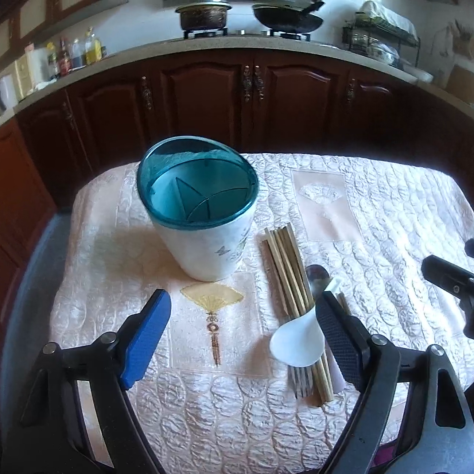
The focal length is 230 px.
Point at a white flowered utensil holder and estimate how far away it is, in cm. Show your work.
Location: (206, 248)
Opposite edges: (137, 190), (252, 223)
Size in the image = √((252 - 137)² + (223 - 190)²) = 120 px
Actual size ≈ 11.2 cm
Depth = focal length × actual size / size in the image = 230 × 11.2 / 120 = 21.5 cm
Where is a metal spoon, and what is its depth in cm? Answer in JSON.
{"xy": [315, 275], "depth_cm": 27.3}
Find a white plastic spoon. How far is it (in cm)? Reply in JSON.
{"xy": [297, 341], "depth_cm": 21.3}
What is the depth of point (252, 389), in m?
0.18
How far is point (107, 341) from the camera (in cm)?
7.0
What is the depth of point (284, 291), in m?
0.26
